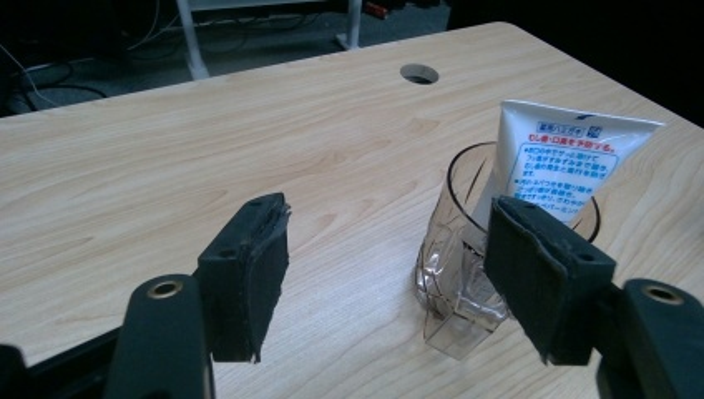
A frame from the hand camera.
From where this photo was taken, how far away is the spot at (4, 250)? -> about 243mm
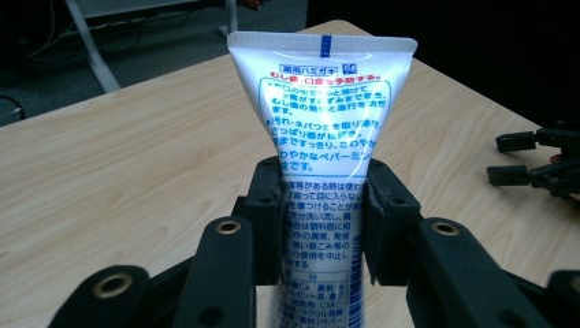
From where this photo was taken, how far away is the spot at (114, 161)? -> about 331mm
